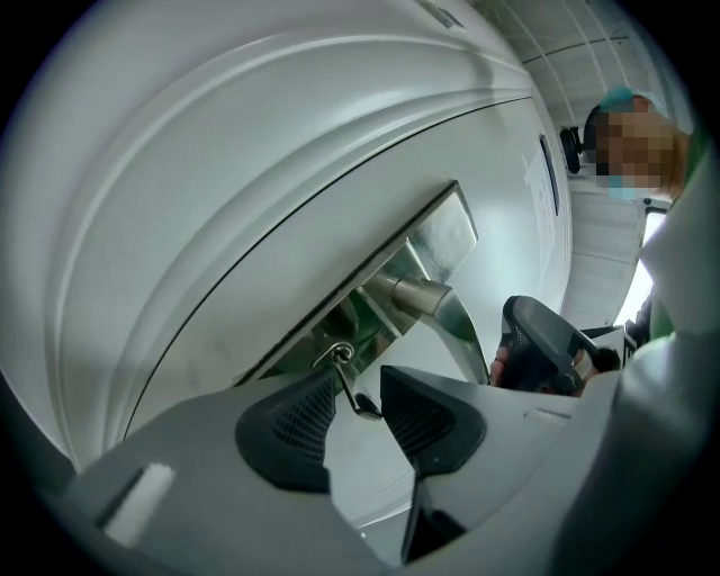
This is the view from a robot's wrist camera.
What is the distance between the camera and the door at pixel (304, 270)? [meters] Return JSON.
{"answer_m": 0.132}
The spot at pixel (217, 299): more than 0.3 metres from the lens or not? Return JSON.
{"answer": false}
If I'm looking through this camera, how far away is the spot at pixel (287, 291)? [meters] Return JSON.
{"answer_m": 0.130}
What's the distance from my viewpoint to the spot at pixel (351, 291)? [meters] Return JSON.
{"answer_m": 0.126}
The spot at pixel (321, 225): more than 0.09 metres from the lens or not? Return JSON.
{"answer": true}
